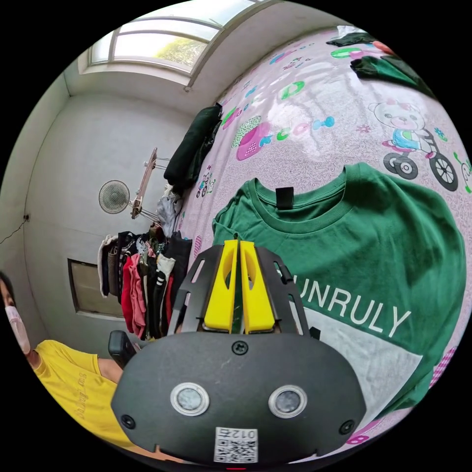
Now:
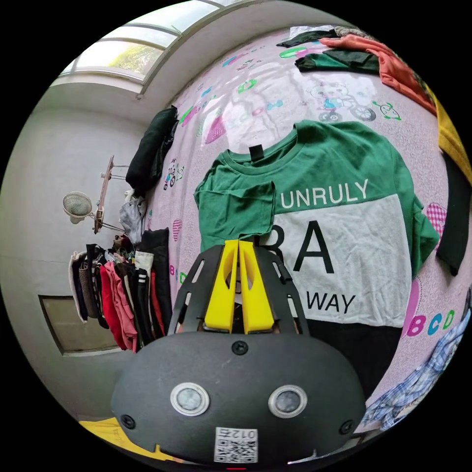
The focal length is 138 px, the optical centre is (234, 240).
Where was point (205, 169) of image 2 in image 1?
[231, 193]
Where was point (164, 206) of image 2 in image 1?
[194, 215]
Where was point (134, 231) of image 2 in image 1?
[168, 226]
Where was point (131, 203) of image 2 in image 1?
[169, 198]
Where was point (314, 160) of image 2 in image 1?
[357, 245]
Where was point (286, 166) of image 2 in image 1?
[315, 235]
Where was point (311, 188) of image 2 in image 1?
[335, 287]
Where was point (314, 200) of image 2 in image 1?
[331, 303]
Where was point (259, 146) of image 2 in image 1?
[290, 189]
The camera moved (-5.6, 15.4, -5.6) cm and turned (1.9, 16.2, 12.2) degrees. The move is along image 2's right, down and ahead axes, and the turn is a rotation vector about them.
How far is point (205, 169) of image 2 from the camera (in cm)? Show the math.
In image 1: (231, 193)
Lens distortion: too large to triangulate
Depth by eye: about 49.5 cm
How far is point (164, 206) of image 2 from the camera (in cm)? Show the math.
In image 1: (194, 215)
Lens distortion: too large to triangulate
Depth by eye: about 73.3 cm
